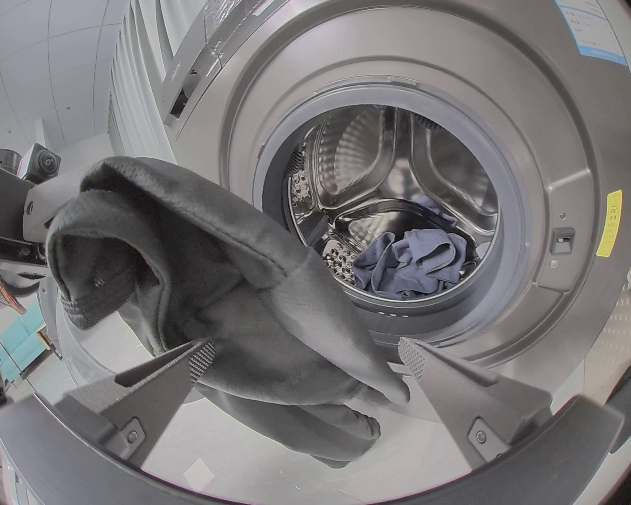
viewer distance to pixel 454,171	34.4 centimeters
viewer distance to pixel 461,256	34.8 centimeters
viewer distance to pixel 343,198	52.4 centimeters
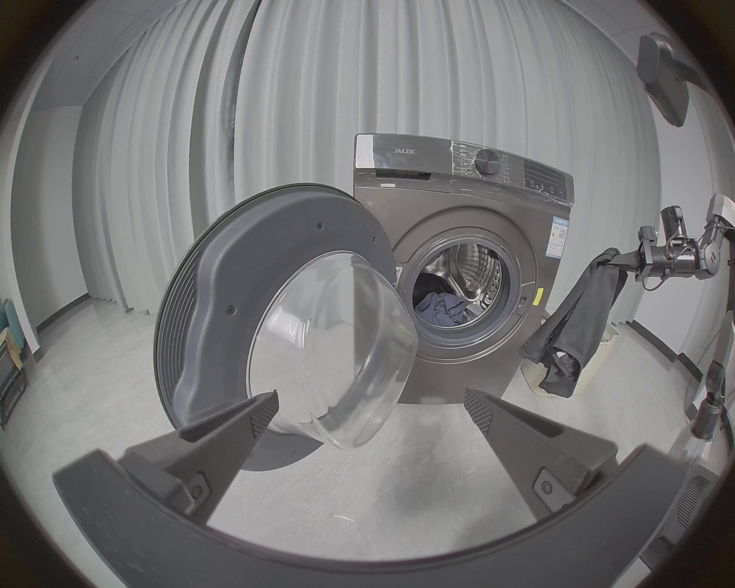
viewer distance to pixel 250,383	18.2 centimeters
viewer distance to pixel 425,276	78.3 centimeters
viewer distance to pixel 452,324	70.7 centimeters
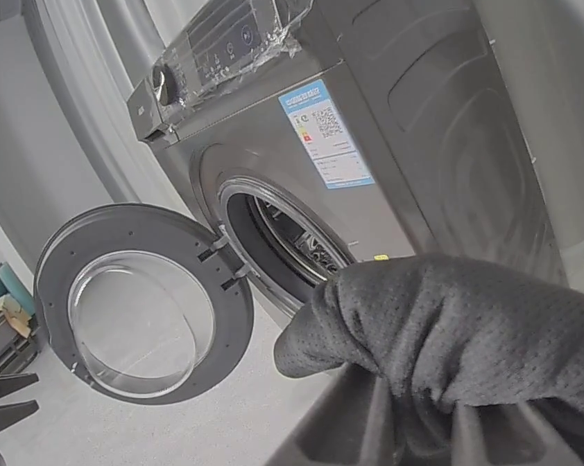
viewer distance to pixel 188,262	75.6 centimeters
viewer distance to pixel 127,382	78.6 centimeters
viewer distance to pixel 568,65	52.0 centimeters
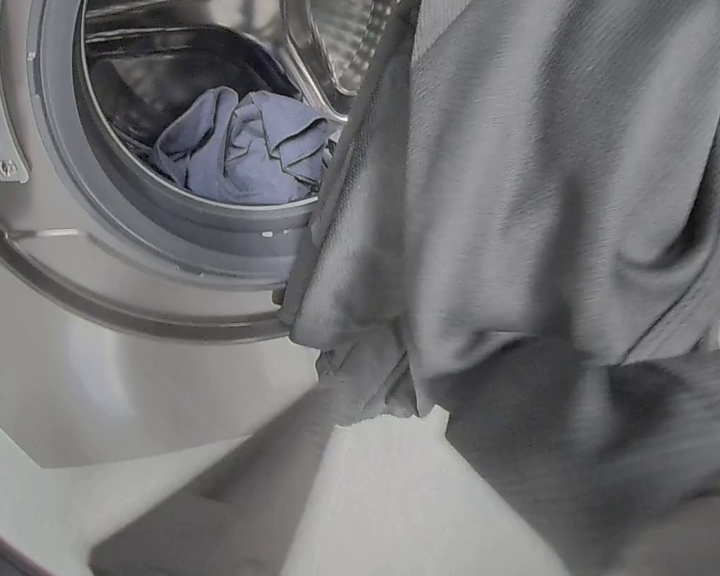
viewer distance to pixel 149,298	26.6 centimeters
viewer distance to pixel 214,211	31.0 centimeters
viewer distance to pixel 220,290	28.8 centimeters
